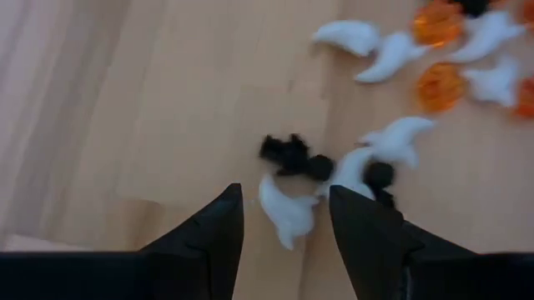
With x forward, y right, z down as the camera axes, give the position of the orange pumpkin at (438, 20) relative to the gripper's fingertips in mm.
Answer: 30, 78, -88
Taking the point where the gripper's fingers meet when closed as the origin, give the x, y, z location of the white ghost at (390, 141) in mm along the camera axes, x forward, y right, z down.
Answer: 17, 47, -24
